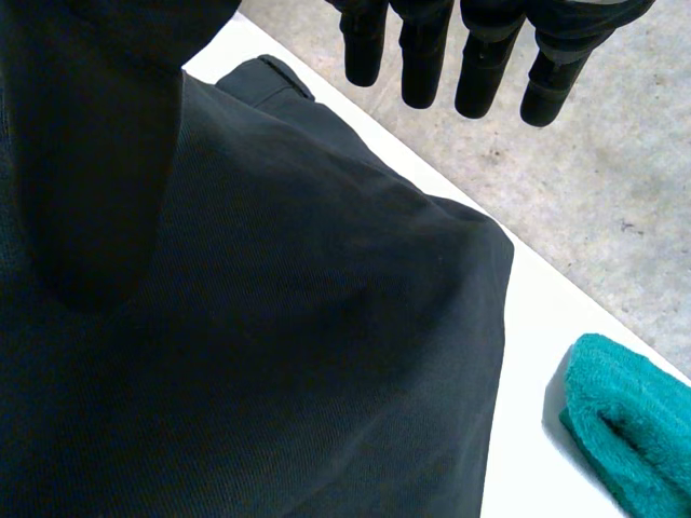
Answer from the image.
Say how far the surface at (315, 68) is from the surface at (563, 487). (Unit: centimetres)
71.2 centimetres
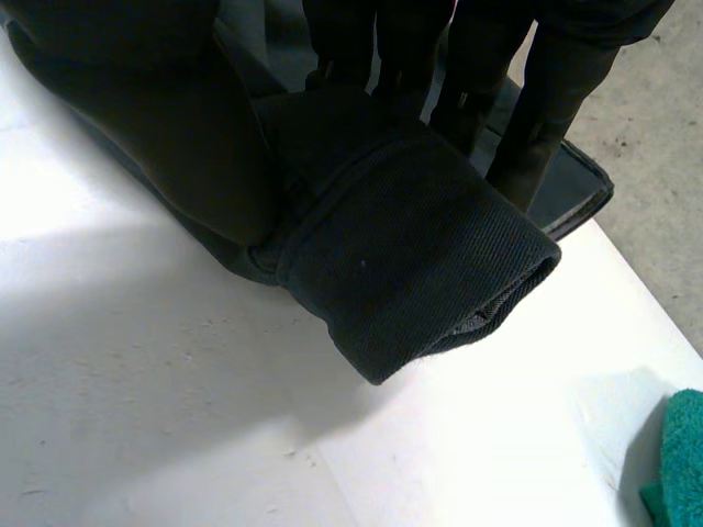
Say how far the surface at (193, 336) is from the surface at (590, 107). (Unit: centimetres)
58.4 centimetres
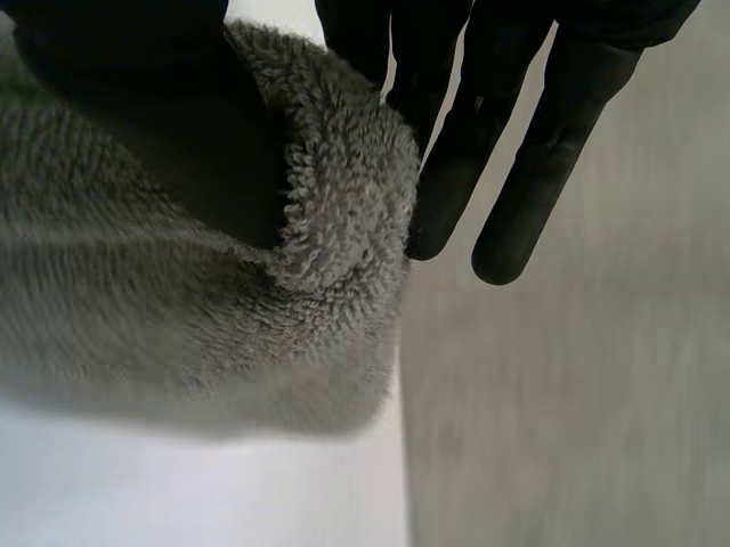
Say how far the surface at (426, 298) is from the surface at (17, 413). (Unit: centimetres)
56.0 centimetres
